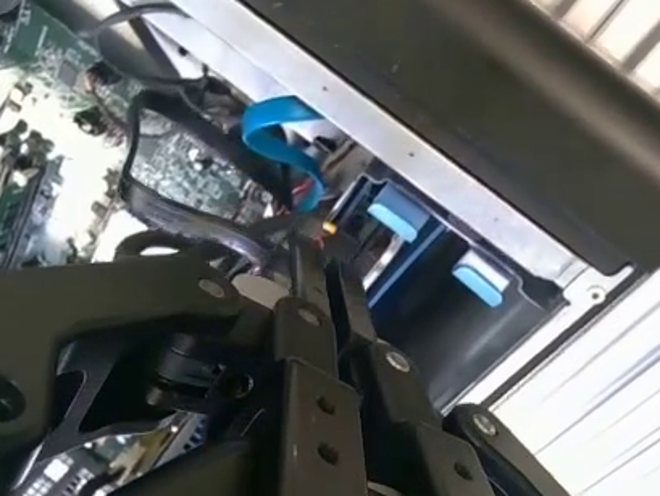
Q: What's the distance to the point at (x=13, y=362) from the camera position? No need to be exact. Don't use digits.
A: seventy-three millimetres
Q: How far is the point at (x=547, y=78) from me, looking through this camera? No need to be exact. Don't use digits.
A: one hundred fifty-seven millimetres
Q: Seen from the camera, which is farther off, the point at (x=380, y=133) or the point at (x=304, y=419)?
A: the point at (x=380, y=133)
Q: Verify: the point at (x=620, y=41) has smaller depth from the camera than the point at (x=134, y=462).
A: yes
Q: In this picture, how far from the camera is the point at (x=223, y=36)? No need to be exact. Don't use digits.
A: one hundred seventy-one millimetres
